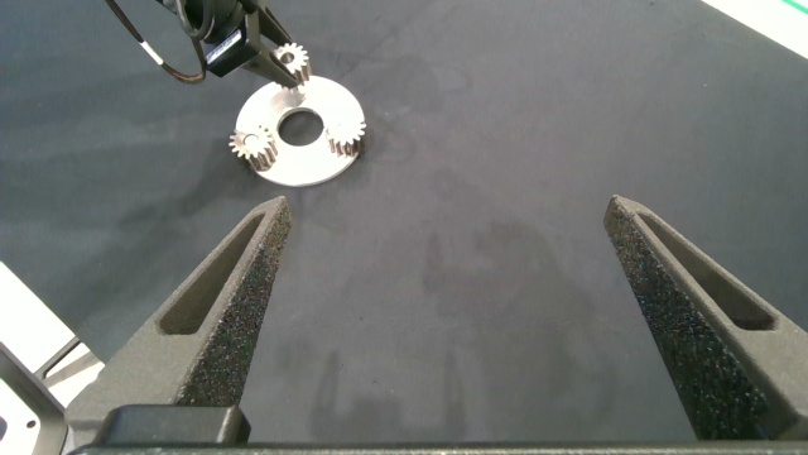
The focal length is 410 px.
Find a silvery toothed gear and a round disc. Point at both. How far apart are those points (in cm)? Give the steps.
Silvery toothed gear: pixel (346, 133), depth ≈ 42.8 cm
Round disc: pixel (309, 164), depth ≈ 43.1 cm
Gap across the image ≈ 5.1 cm
Depth gap = 43.1 - 42.8 = 0.3 cm
Total distance = √(gap across the image² + depth gap²) = √(5.1² + 0.3²) = 5.1 cm
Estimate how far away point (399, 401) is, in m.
0.361
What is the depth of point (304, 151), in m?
0.435
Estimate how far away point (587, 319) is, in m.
0.395
